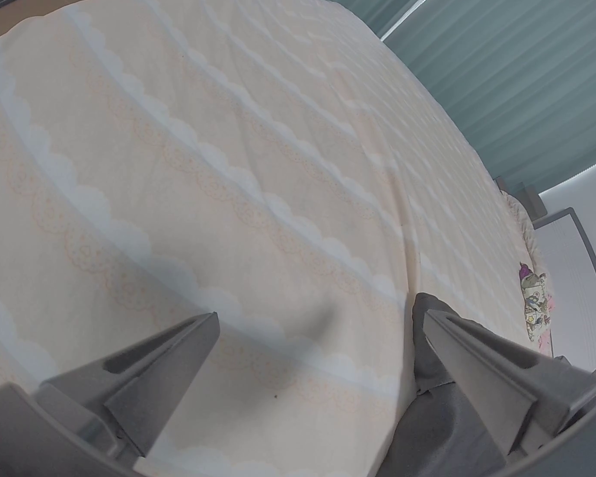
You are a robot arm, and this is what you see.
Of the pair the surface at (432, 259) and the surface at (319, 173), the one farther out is the surface at (432, 259).
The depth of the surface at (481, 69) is 84.9 centimetres.
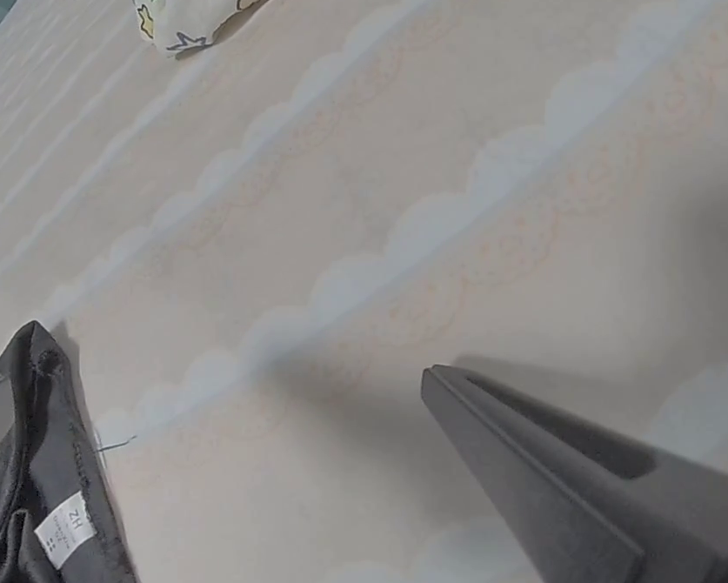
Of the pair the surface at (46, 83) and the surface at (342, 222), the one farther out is the surface at (46, 83).
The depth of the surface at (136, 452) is 15.6 centimetres.
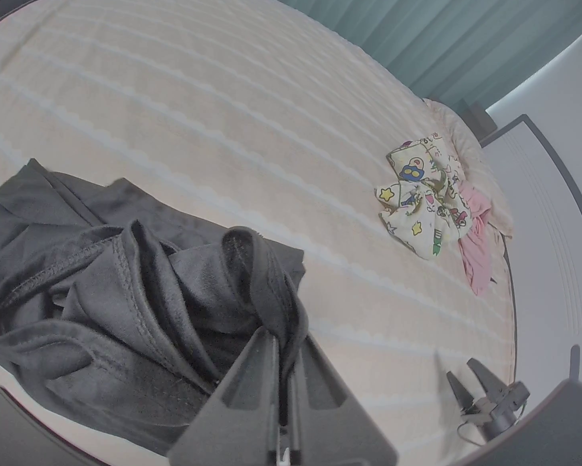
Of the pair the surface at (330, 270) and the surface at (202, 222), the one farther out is the surface at (330, 270).
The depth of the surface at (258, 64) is 32.4 centimetres.
